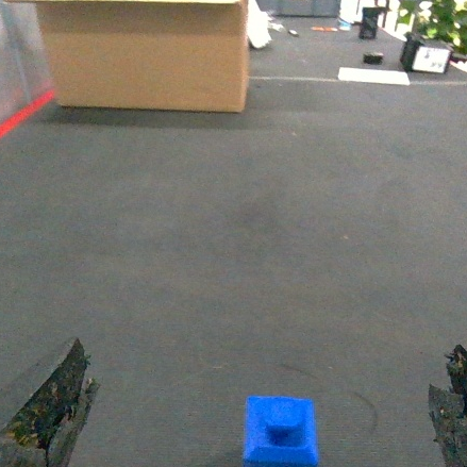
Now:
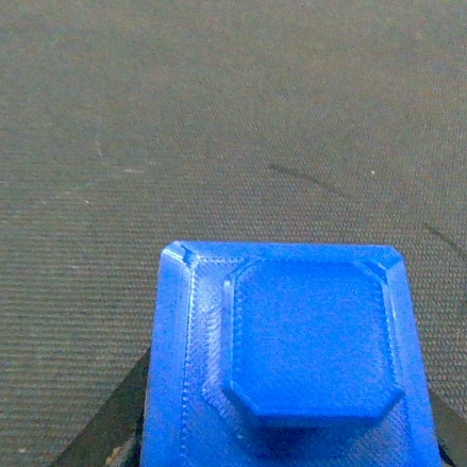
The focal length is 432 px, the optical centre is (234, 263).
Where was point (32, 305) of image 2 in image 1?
[182, 428]
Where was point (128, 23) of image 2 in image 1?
[206, 290]
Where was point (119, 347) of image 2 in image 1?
[221, 445]
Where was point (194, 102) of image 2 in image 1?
[243, 333]
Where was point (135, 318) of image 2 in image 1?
[227, 433]
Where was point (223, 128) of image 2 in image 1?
[258, 346]
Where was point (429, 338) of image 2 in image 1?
[356, 444]
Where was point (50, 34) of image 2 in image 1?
[169, 297]
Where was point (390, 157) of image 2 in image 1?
[338, 360]
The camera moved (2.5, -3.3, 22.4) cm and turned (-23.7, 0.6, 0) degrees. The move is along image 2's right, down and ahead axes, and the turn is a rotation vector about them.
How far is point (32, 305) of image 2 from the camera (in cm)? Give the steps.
In image 1: (182, 428)
Lens distortion: small
Corrected for the turn = (182, 428) rotated by (23.7, -0.6, 0) degrees = (181, 242)
Shift in x = 181 − 32 = 149 px
Pixels from centre = 181 − 234 = -53 px
Depth = (focal length × move right − pixels from centre × move ahead) ÷ shift = (432 × 2.5 − (-53) × 22.4) ÷ 149 = (1080 − (-1187.2)) ÷ 149 = 2267.2 ÷ 149 = 15.2 cm
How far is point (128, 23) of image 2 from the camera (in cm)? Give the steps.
In image 1: (206, 290)
Lens distortion: small
Corrected for the turn = (206, 290) rotated by (23.7, -0.6, 0) degrees = (199, 105)
Shift in y = 105 − 23 = 82 px
Pixels from centre = 105 − 263 = -158 px
Depth = (focal length × move down − pixels from centre × move ahead) ÷ shift = (432 × (-3.3) − (-158) × 22.4) ÷ 82 = (-1425.6 − (-3539.2)) ÷ 82 = 2113.6 ÷ 82 = 25.8 cm
